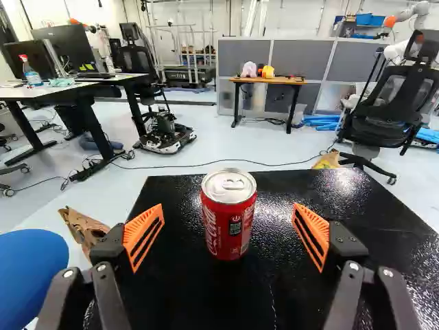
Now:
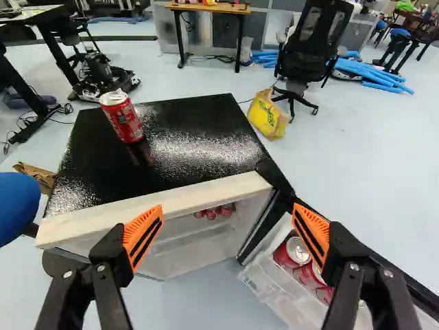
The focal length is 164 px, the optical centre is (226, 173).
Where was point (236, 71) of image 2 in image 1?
[288, 132]
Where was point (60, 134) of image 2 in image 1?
[116, 178]
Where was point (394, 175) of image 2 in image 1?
out of view
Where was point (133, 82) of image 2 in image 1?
[190, 137]
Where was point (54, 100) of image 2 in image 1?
[121, 146]
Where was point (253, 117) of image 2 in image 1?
hidden
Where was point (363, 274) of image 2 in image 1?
on the gripper
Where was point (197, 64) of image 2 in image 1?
[248, 124]
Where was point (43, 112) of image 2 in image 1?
[108, 156]
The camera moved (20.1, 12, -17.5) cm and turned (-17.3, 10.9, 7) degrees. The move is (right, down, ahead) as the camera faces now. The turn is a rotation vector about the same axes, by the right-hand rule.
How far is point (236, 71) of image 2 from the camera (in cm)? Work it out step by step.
Same point in image 1: (288, 132)
Lens distortion: small
Corrected for the turn = (288, 132) rotated by (17.3, -10.9, -7) degrees = (251, 71)
Disparity in x = 251 - 236 = 15 px
Pixels from centre = 251 - 226 = 25 px
Depth = (focal length * move right - pixels from centre * move ahead) / disparity = (164 * 20.1 - 25 * (-17.5)) / 15 = (3296.4 - (-437.5)) / 15 = 3733.9 / 15 = 248.9 cm
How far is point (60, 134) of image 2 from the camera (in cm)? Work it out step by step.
Same point in image 1: (116, 178)
Lens distortion: too large to triangulate
Depth by eye: about 149.5 cm
